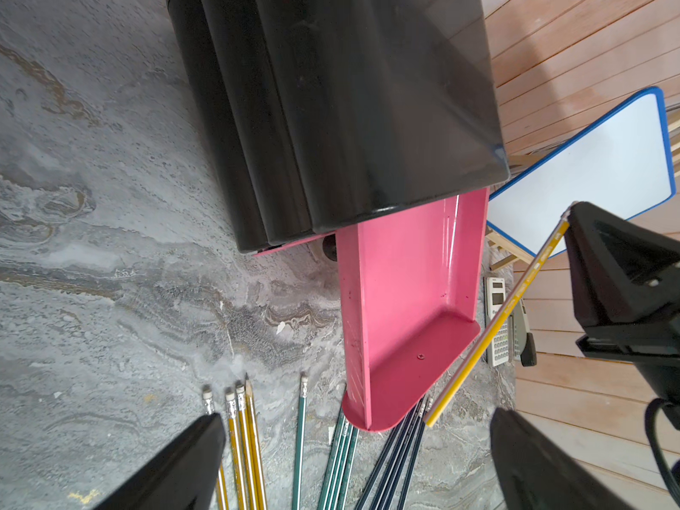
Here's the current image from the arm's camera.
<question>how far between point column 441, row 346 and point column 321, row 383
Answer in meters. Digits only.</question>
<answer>0.136</answer>
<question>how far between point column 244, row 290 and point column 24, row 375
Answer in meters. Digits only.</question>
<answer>0.142</answer>
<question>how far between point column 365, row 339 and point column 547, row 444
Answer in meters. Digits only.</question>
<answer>0.109</answer>
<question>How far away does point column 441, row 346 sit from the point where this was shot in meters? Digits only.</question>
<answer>0.267</answer>
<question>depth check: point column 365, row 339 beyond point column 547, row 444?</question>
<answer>Yes</answer>
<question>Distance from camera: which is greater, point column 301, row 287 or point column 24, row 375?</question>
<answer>point column 301, row 287</answer>
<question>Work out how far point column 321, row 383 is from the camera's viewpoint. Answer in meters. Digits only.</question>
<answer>0.313</answer>
